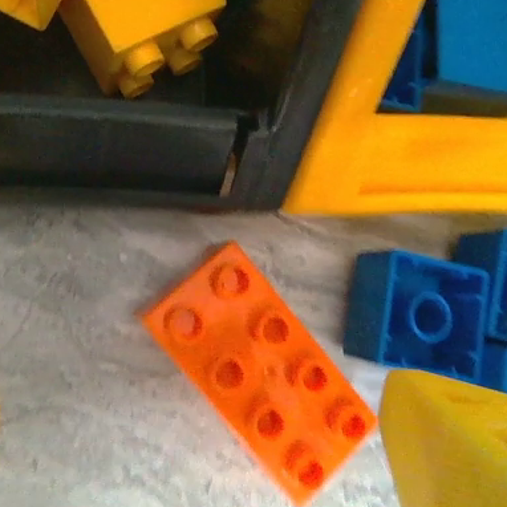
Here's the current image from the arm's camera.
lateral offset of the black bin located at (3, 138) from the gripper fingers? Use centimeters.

About 3.8 cm left, I think.

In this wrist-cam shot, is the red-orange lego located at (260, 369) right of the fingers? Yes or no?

Yes.

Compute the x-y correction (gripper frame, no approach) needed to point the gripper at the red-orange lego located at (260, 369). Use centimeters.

It's 1.9 cm right and 2.3 cm down.

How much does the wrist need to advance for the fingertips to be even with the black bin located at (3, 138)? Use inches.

1.3 in more.

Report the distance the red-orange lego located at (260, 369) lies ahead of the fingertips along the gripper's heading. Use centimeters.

Roughly 3.3 cm.

